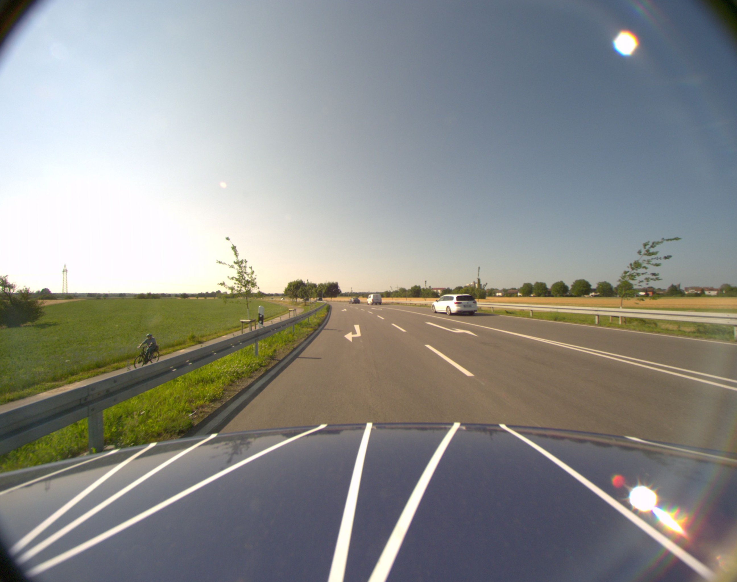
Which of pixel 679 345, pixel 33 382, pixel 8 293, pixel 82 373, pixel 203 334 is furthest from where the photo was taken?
pixel 8 293

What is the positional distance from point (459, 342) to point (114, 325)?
139ft

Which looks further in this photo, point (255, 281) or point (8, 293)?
point (8, 293)

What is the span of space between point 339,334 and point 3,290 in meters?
50.0

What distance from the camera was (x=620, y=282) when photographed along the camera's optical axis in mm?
14538

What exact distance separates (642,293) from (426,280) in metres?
29.6

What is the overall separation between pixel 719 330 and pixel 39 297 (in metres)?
61.6

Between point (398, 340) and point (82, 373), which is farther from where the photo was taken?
point (82, 373)

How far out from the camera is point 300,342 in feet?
31.0

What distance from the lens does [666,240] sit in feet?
42.3

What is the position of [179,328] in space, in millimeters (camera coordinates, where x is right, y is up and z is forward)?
(-21559, -3942, 29313)

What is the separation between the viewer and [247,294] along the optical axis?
13.8m

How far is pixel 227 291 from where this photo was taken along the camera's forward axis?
1370 cm

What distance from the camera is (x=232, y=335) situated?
25.7 metres

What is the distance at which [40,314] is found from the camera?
34.5m

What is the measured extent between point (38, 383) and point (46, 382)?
8.7 inches

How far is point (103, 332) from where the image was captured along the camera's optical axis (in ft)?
85.6

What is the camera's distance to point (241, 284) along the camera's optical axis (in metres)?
13.7

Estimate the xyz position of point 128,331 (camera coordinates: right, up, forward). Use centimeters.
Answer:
(-2551, -392, 2731)

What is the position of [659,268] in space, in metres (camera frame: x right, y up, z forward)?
(14.56, 1.28, 13.02)

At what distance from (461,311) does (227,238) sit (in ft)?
45.3

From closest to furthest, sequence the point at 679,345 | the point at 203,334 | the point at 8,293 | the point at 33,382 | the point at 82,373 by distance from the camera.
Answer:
the point at 679,345 → the point at 33,382 → the point at 82,373 → the point at 203,334 → the point at 8,293
